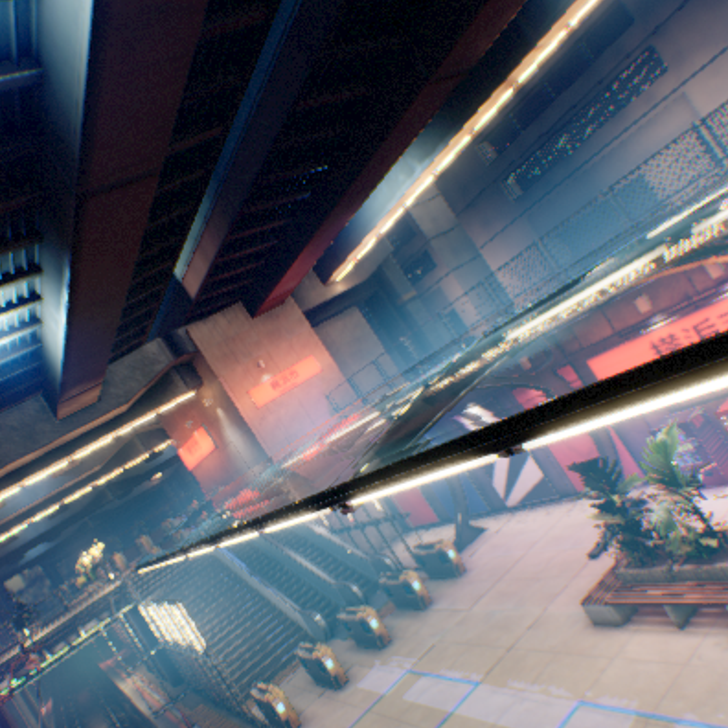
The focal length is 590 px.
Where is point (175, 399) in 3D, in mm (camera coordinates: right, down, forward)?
(-9988, 1936, 29668)

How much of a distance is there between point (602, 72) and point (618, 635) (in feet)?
107

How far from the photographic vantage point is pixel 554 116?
39.1 m

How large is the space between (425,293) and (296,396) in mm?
23620

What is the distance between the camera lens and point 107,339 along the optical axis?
65.6 ft

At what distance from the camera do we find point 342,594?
2373 centimetres

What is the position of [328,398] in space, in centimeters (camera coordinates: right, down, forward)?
(-213, 195, 3163)

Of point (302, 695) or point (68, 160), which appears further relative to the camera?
point (302, 695)

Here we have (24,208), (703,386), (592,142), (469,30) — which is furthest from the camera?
(592,142)

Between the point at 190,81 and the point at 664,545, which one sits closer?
the point at 664,545

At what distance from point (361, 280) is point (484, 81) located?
48.2 ft

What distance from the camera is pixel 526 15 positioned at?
21.5 m

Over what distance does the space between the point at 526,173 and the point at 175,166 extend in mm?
31435

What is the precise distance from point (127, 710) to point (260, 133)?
34.4 m

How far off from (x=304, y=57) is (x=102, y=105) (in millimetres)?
8026

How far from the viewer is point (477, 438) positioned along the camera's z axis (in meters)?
4.11

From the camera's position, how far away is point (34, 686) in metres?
48.2

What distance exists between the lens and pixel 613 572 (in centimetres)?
1438

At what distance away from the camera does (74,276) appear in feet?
47.7

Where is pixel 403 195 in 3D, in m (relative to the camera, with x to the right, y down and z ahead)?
(1.51, -7.44, 28.13)

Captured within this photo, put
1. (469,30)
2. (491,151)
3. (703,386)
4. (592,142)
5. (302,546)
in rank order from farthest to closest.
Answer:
(491,151), (592,142), (302,546), (469,30), (703,386)

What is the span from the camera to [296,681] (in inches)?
775

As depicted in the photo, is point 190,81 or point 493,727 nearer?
point 493,727
